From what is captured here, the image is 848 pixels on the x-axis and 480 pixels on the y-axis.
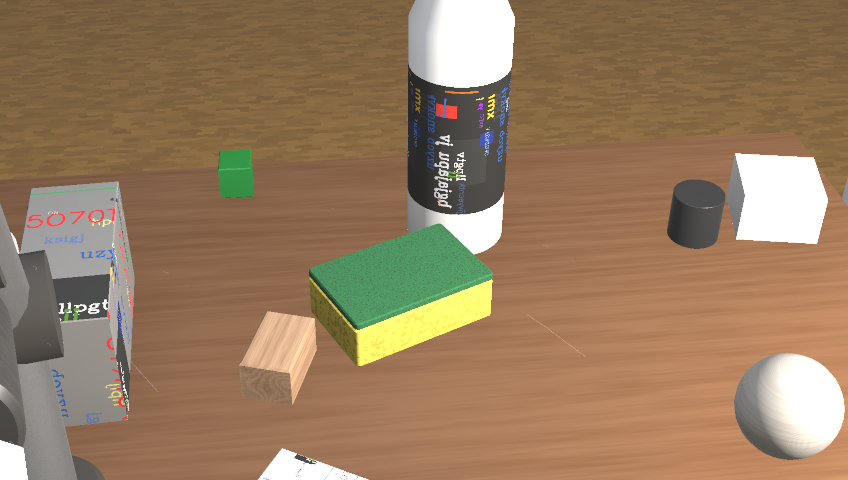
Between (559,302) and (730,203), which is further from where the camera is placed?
(730,203)

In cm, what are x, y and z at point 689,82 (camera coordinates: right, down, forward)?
(58.5, -34.7, 261.9)

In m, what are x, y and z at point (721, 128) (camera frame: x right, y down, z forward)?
(0.617, -0.231, 2.462)

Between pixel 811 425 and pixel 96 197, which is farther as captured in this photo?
pixel 96 197

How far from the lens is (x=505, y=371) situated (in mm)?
824

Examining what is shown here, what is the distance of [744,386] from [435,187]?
10.91 inches

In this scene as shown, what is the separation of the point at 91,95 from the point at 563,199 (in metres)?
1.78

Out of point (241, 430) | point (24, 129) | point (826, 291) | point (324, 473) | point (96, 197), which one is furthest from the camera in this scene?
point (24, 129)

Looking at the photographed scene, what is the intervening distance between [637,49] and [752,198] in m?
1.88

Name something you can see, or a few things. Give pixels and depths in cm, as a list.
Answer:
- ball [789, 406]: 72.0 cm
- cylinder [695, 213]: 92.1 cm

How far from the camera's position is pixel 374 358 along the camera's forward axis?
2.711ft

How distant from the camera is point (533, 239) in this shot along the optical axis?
3.112 ft

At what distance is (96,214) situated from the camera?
816 mm

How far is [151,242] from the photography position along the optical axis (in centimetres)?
93.9

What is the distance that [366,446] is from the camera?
0.77 m

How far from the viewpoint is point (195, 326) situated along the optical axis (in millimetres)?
858

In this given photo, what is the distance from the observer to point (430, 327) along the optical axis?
84.1 centimetres

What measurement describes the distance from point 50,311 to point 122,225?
0.27m
